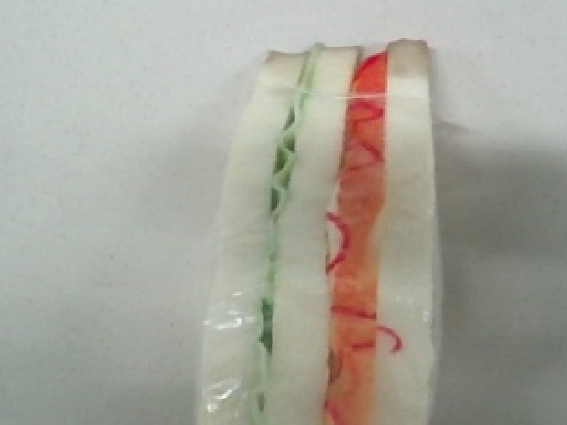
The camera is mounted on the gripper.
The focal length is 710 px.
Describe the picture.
A wrapped white-bread sandwich with green and orange-red filling layers sits on a plain pale surface.
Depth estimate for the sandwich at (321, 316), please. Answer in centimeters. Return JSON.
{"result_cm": 14.1}
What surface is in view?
A plain, pale grey surface
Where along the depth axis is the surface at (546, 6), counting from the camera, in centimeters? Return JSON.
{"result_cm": 18.8}
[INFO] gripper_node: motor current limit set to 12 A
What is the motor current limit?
The motor current limit is 12 A.
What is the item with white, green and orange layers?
A sandwich in clear wrap
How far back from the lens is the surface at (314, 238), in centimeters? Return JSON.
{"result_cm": 15.0}
